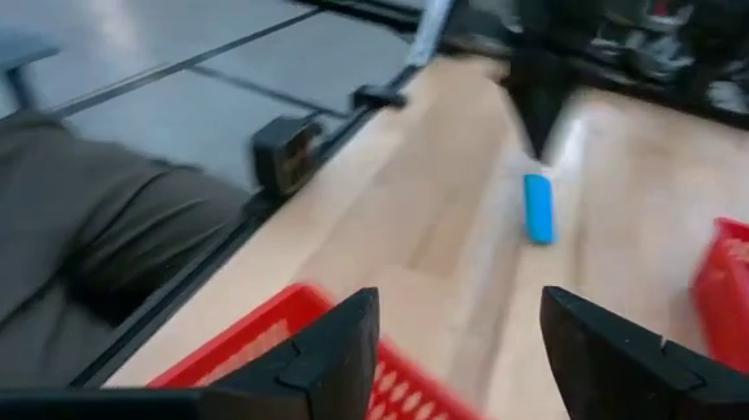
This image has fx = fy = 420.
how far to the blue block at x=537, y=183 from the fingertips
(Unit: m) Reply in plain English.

roughly 0.267 metres

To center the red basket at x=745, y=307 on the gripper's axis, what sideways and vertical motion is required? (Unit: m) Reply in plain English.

The gripper should go 0.181 metres right and 0.072 metres down.

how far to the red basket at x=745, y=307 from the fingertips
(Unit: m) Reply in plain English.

roughly 0.228 metres

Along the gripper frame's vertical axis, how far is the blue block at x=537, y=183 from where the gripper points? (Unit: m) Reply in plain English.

The up/down move of the end effector in its own frame that lines it up with the blue block at x=537, y=183 is 0.032 metres down.

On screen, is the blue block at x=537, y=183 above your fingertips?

Yes.

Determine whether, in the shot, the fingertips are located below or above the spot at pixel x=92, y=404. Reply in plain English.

The fingertips appear above the spot at pixel x=92, y=404 in the shot.

